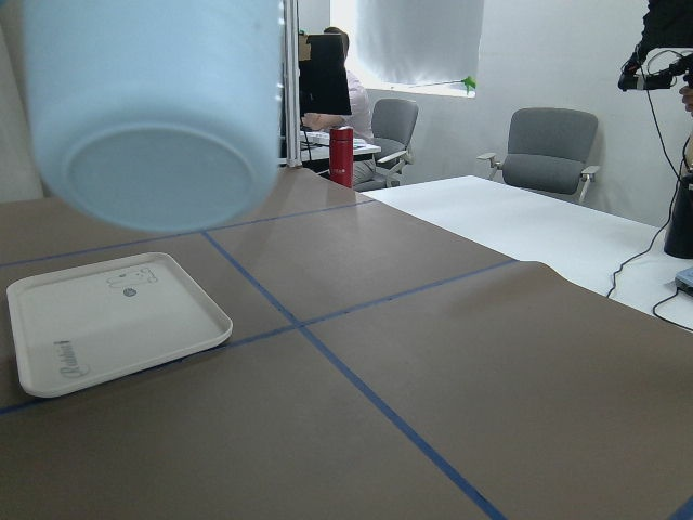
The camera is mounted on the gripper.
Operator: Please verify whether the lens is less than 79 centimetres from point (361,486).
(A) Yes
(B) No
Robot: (A)
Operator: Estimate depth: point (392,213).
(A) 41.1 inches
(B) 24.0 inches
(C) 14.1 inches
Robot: (A)
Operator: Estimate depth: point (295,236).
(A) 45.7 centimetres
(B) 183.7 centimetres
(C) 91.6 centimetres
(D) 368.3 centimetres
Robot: (C)
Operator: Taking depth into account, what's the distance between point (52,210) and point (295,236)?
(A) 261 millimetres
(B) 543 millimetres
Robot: (B)
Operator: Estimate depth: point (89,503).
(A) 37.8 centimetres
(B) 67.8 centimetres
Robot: (A)
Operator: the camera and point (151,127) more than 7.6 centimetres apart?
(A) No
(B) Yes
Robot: (B)
